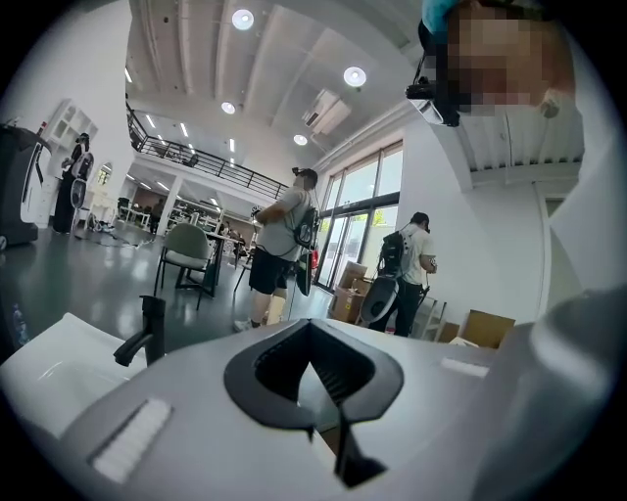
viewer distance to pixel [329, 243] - 483 cm
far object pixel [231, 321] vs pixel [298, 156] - Pixel [298, 156]
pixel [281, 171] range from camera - 611 cm
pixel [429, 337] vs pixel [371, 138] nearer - Pixel [429, 337]
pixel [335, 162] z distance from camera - 515 cm
